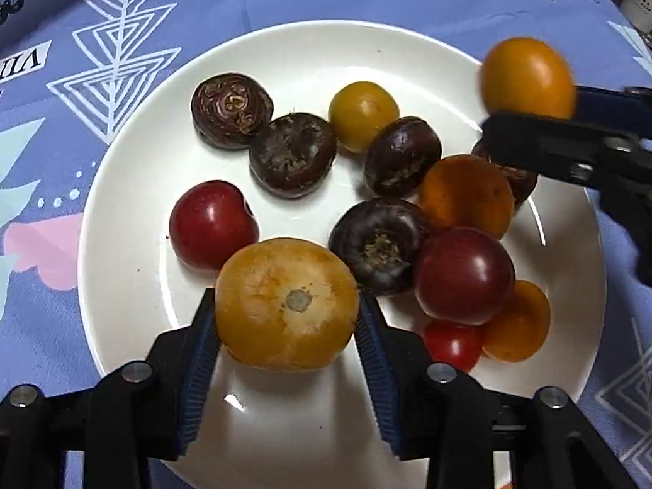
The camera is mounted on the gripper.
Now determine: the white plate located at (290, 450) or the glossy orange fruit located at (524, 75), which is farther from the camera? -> The white plate.
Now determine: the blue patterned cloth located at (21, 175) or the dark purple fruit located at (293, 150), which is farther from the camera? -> The blue patterned cloth.
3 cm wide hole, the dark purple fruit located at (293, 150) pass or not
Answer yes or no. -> No.
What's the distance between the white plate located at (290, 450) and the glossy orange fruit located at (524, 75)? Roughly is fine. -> 17 cm.
